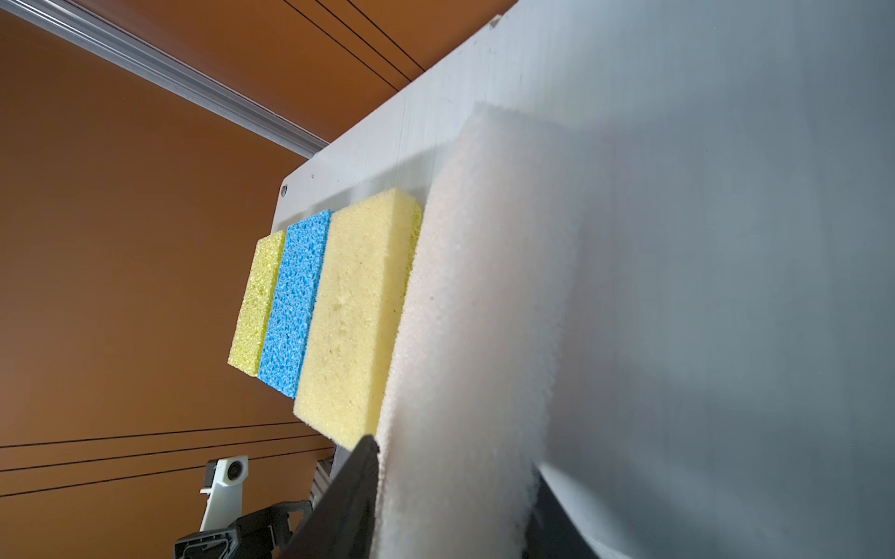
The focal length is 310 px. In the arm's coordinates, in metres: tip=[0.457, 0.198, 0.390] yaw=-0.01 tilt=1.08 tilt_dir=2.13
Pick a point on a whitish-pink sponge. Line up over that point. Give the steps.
Whitish-pink sponge: at (484, 315)
Where the gripper would land: (491, 440)
Gap right in the picture ~ 0.031 m, ignoring height (the point only appears left of the landing spot because of the viewpoint)
Gap up in the picture ~ 0.030 m
Picture right, in the arm's axes = (cos(yaw), sin(yaw)) = (cos(-0.01), sin(-0.01)) = (1.000, -0.010)
Picture up, in the arm's axes = (-sin(yaw), cos(yaw)) = (0.010, 1.000)
Move = gap right * picture right + gap up * picture up = 0.031 * (1.000, -0.010) + 0.030 * (0.010, 1.000) = (0.031, 0.030) m
Goal = tip + move = (0.457, 0.198) + (0.031, 0.030) = (0.488, 0.228) m
Distance to move = sqrt(0.031**2 + 0.030**2) = 0.043 m
Lined up to begin with (within 0.02 m)? 0.043 >= 0.02, so no
